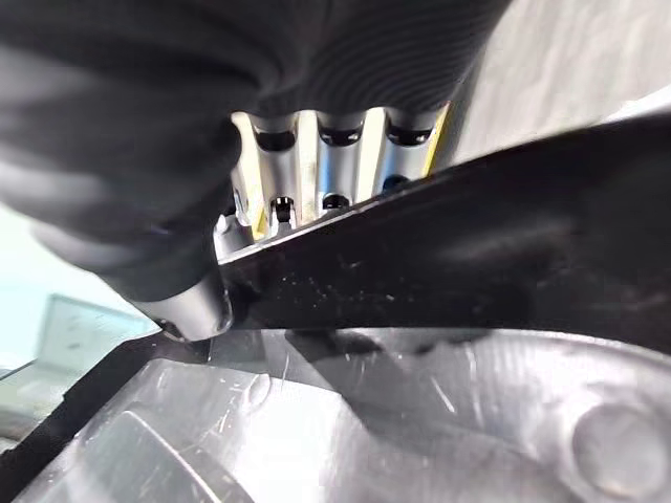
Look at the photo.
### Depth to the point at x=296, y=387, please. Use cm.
10.4

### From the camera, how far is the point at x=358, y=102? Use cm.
8.0

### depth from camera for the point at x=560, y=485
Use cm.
6.4

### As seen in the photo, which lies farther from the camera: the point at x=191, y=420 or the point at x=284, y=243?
point at x=191, y=420

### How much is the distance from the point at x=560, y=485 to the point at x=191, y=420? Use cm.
10.6

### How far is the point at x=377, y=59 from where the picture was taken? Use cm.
6.7

